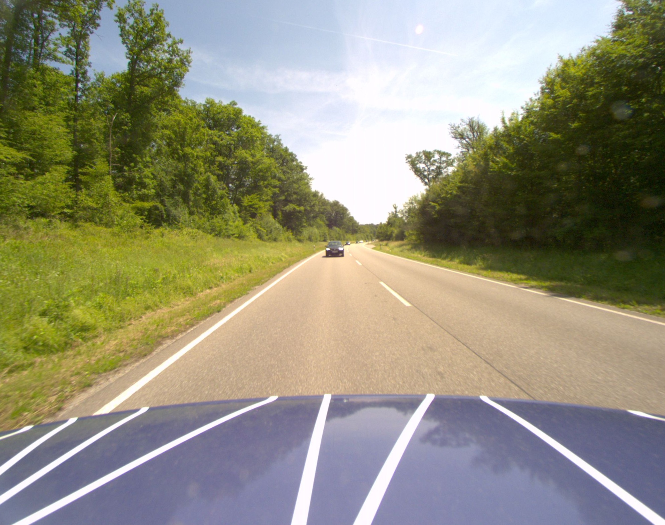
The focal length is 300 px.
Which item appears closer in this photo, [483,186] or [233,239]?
[483,186]

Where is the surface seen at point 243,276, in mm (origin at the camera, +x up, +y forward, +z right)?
(-687, 15360, -4499)

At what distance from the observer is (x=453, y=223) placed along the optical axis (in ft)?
95.1

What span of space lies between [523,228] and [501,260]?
8.06 m

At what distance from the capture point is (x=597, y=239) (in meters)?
14.0

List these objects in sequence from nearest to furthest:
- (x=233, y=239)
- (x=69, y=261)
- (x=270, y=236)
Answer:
(x=69, y=261), (x=233, y=239), (x=270, y=236)

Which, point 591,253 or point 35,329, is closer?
point 35,329

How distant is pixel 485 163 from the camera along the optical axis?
24.1 meters

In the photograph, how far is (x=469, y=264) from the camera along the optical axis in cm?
1817

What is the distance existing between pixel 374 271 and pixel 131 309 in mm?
10975

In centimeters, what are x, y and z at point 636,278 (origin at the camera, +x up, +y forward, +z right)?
(-46, 934, 912)

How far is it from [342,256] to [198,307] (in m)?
21.9

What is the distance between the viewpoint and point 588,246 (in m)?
16.3

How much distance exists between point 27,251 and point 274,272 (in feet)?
30.6

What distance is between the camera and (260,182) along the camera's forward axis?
53240mm

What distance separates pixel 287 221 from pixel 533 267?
6326 cm

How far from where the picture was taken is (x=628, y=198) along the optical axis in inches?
549

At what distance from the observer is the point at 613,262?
1246cm

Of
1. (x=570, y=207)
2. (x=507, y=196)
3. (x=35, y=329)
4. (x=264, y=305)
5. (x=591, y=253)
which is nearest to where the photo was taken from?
(x=35, y=329)

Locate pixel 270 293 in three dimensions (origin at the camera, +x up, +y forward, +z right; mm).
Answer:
(-981, 10004, -2036)

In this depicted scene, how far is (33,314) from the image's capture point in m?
6.08

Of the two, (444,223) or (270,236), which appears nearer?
(444,223)

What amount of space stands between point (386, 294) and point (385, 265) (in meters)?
10.3
